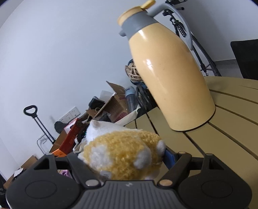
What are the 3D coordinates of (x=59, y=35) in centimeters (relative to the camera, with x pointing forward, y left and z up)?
(102.4, 72.3, 75.1)

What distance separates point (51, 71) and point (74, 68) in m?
0.28

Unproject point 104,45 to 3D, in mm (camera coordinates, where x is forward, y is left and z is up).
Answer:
(1058, 230, 550)

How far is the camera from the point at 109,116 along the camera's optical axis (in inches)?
29.53

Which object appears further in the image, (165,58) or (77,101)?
(77,101)

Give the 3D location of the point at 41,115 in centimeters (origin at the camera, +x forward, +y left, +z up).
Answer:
(115.3, 98.8, -9.8)

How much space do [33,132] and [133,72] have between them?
53.15 inches

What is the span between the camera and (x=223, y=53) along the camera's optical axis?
1.60 meters

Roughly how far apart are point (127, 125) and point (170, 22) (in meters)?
1.09

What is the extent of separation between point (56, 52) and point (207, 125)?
4.480 feet

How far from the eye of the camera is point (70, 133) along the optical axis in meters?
0.78

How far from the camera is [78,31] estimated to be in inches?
40.45

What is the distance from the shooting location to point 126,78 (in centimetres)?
110.8

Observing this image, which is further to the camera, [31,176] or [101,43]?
[101,43]

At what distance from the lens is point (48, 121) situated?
1.17 m

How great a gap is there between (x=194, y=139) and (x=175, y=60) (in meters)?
0.17

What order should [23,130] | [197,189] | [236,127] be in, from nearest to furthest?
[197,189] < [236,127] < [23,130]

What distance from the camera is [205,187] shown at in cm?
4.3

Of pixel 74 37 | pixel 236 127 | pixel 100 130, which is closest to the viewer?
pixel 100 130

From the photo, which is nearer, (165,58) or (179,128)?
(165,58)

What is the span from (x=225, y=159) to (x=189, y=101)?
13.9 centimetres

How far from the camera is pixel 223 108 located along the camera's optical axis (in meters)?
0.25

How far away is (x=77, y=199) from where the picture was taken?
0.04m
